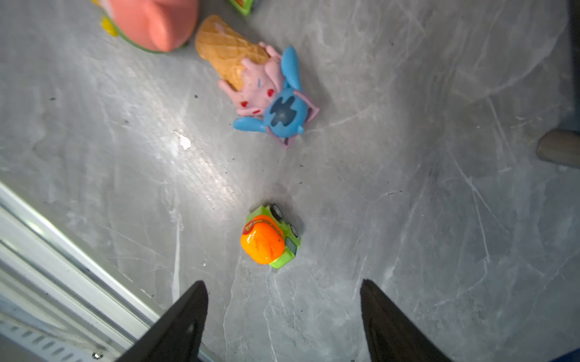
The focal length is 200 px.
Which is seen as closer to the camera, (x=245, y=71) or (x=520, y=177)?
(x=245, y=71)

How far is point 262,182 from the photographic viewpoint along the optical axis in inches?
6.40

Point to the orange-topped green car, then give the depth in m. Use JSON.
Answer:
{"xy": [269, 240], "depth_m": 0.139}

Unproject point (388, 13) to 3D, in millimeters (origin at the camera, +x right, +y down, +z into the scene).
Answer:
(67, -97, 130)

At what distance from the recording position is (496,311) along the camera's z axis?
0.750 ft

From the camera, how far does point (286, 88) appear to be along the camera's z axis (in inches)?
4.47

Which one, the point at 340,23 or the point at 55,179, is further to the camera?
the point at 55,179

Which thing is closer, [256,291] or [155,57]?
[155,57]

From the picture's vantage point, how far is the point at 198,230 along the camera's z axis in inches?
6.81

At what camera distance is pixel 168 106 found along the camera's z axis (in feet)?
0.46

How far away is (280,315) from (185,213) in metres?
0.14

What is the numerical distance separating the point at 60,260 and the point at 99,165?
0.10 meters

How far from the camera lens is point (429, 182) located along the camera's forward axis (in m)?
0.17

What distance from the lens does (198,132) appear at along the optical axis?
14.7cm

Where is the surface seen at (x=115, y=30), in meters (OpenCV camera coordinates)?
(-0.079, -0.065, 0.096)

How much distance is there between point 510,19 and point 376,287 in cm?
18.7

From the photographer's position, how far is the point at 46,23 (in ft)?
0.40

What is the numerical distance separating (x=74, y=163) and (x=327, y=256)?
0.704 ft
